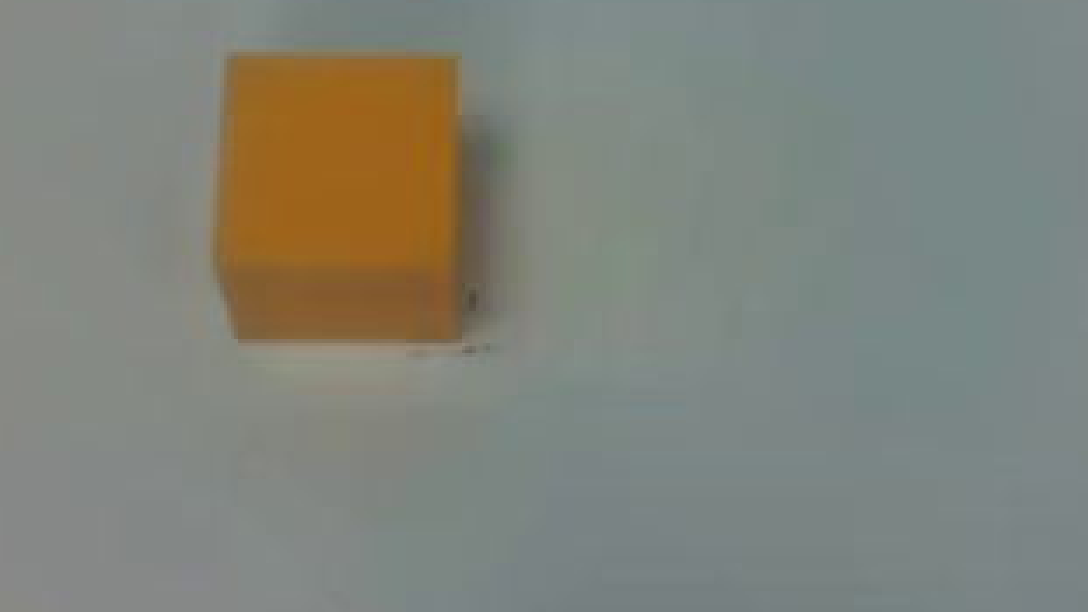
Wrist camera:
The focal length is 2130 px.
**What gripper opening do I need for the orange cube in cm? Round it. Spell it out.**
four centimetres

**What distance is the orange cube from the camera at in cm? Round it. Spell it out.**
thirty-seven centimetres

